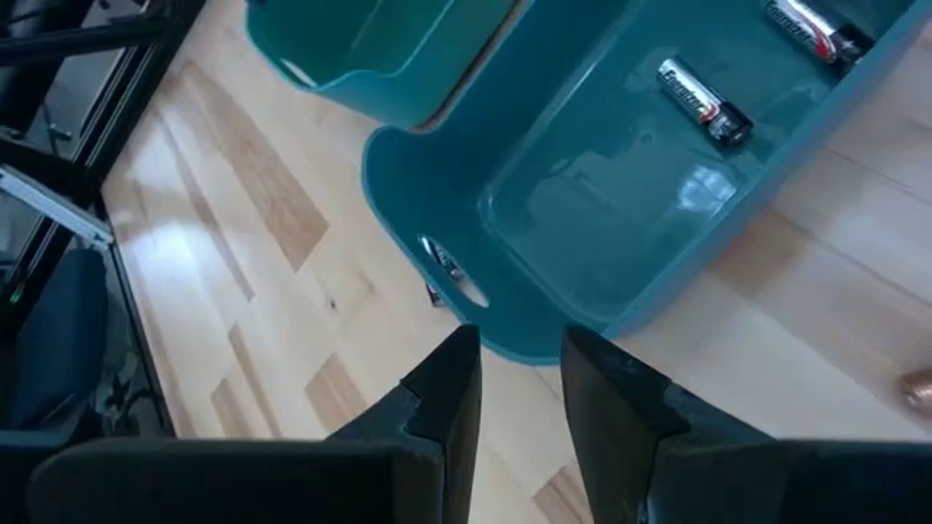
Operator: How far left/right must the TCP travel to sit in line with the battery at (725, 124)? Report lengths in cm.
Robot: 9.6 cm to the right
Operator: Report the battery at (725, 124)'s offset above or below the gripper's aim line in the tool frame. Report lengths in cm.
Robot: 4.2 cm up
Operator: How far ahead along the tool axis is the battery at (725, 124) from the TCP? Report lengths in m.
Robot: about 0.110 m
